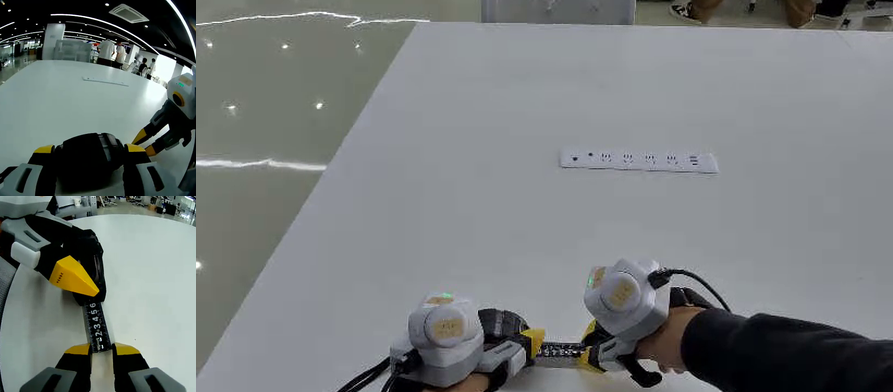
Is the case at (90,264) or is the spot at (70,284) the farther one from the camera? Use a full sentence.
When the case at (90,264) and the spot at (70,284) are compared by camera distance, the farther is the case at (90,264).

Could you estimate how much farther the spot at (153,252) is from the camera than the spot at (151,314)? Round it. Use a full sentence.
Measured from the camera, the spot at (153,252) sits behind the spot at (151,314) by 8 centimetres.

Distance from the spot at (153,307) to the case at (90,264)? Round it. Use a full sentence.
The estimated distance from the spot at (153,307) to the case at (90,264) is 11 centimetres.

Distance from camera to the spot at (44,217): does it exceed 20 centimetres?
nope

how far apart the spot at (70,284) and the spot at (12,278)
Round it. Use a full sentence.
The distance from the spot at (70,284) to the spot at (12,278) is 24 centimetres.

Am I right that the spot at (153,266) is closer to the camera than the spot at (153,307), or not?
nope

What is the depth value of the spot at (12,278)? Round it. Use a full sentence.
In this image, the depth of the spot at (12,278) is roughly 22 centimetres.

